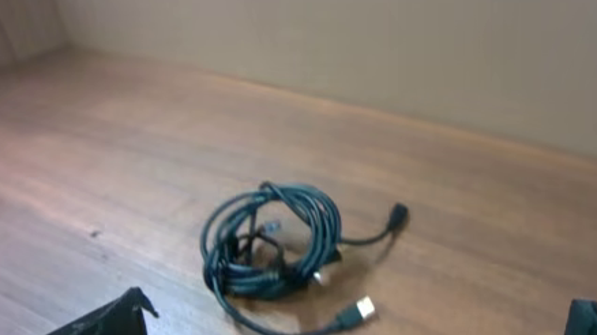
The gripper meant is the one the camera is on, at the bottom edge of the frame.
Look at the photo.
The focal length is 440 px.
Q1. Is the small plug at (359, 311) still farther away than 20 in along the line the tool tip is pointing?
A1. no

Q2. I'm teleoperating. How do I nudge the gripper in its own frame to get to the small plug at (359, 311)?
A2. 0.2 in left, 7.8 in down, 8.4 in forward

